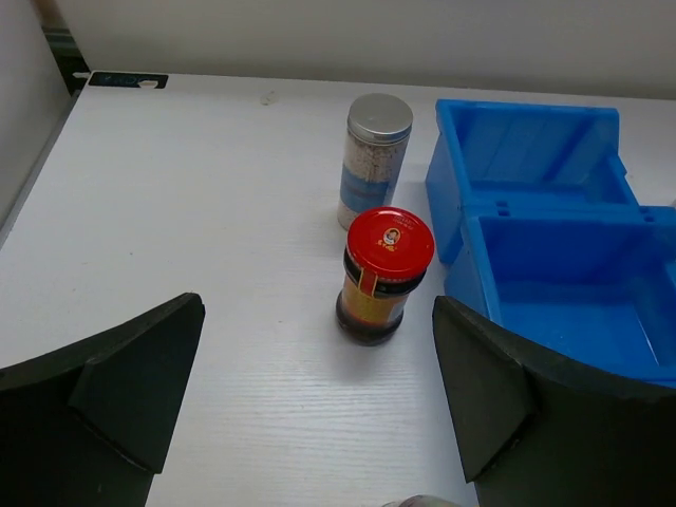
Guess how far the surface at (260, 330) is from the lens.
40.8 cm
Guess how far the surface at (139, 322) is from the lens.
11.2 cm
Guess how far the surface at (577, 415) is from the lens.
6.0 cm
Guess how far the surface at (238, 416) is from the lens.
36.3 cm
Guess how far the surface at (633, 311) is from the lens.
44.1 cm
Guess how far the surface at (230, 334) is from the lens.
40.3 cm
